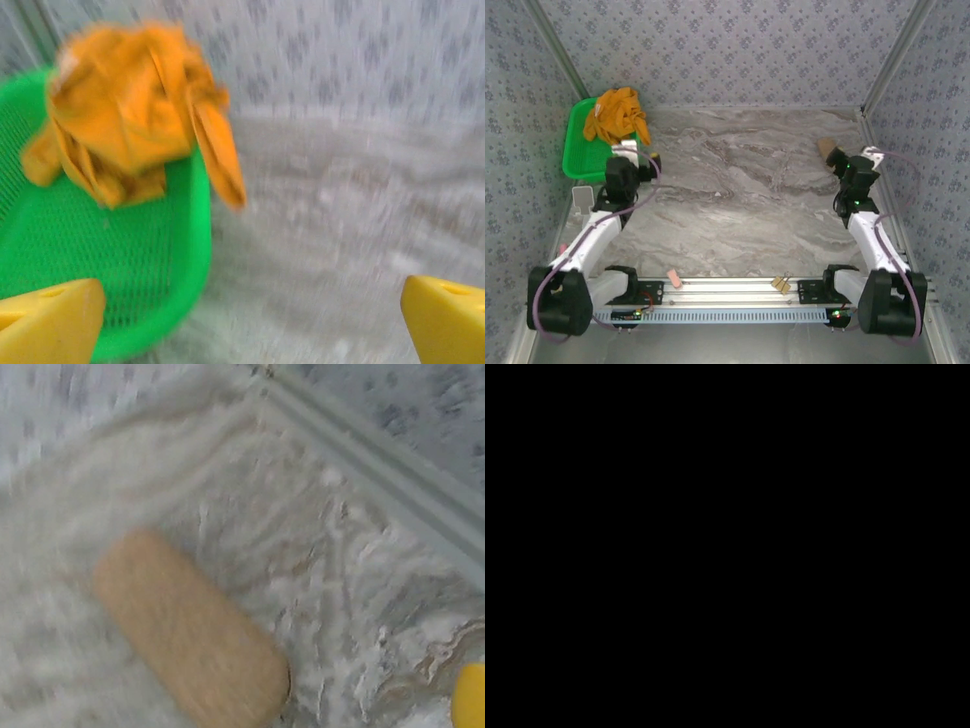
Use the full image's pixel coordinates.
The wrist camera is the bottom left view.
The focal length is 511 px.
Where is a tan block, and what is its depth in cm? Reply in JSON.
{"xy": [191, 630], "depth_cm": 28.2}
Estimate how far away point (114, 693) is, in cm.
30.6
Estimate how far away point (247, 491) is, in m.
0.387
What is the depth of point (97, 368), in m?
0.505
